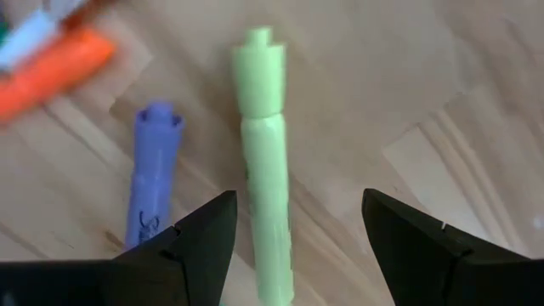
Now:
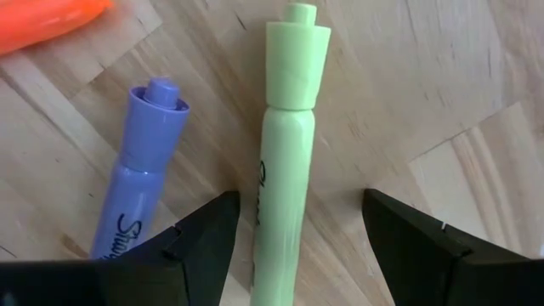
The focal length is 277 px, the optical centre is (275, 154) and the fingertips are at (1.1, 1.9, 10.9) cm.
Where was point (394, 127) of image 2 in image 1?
[361, 120]
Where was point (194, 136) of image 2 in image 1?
[192, 143]
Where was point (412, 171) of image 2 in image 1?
[387, 157]
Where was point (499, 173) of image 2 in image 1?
[474, 152]
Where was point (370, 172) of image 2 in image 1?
[347, 161]
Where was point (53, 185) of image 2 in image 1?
[93, 191]
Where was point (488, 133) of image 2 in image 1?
[454, 115]
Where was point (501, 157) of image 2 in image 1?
[472, 136]
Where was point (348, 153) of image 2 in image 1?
[323, 146]
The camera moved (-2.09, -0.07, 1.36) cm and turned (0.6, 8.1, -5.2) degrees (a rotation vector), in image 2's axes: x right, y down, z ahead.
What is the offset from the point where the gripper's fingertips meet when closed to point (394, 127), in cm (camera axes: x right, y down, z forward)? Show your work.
In image 1: (361, 120)
Lens distortion: small
Without the rotation = (361, 120) rotated by (-0.6, -8.1, 5.2) degrees = (322, 130)
Parallax in x = 322 - 394 = -72 px
Pixels from centre = 322 - 275 = 47 px
Depth = (focal length * move right - pixels from centre * move ahead) / parallax = (277 * (-2.09) - 47 * 1.36) / (-72) = (-578.93 - 63.92) / (-72) = -642.85 / (-72) = 8.9 cm
Right of the camera = (x - centre x) * depth / focal length = (394 - 275) * 8.9 / 277 = 3.8 cm
Down from the camera = (y - centre y) * depth / focal length = (127 - 154) * 8.9 / 277 = -0.9 cm
Offset = (right, down, depth) - fingertips = (3.8, -0.9, 8.9) - (1.1, 1.9, 10.9) = (2.7, -2.8, -2.0) cm
Between the fingers? no
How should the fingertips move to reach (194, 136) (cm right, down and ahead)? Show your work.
In image 1: (192, 143)
Lens distortion: small
Without the rotation = (192, 143) rotated by (-0.6, -8.1, 5.2) degrees = (149, 136)
Parallax in x = 149 - 194 = -45 px
Pixels from centre = 149 - 275 = -126 px
Depth = (focal length * move right - pixels from centre * move ahead) / parallax = (277 * (-2.09) - (-126) * 1.36) / (-45) = (-578.93 - (-171.36)) / (-45) = -407.57 / (-45) = 9.1 cm
Right of the camera = (x - centre x) * depth / focal length = (194 - 275) * 9.1 / 277 = -2.7 cm
Down from the camera = (y - centre y) * depth / focal length = (136 - 154) * 9.1 / 277 = -0.6 cm
Offset = (right, down, depth) - fingertips = (-2.7, -0.6, 9.1) - (1.1, 1.9, 10.9) = (-3.8, -2.5, -1.8) cm
Between the fingers? no
